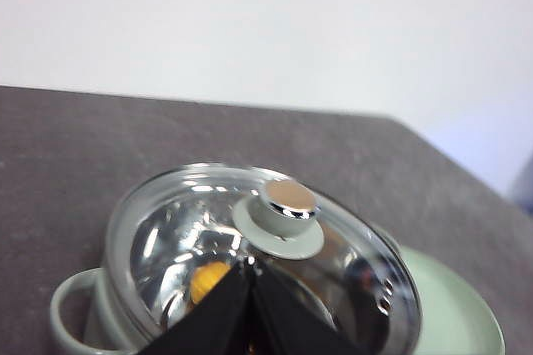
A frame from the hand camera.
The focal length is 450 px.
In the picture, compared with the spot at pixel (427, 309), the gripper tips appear higher.
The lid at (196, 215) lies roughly 27.9 cm from the fingertips.
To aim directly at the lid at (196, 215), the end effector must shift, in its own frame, down.
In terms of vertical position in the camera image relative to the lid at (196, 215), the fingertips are further down.
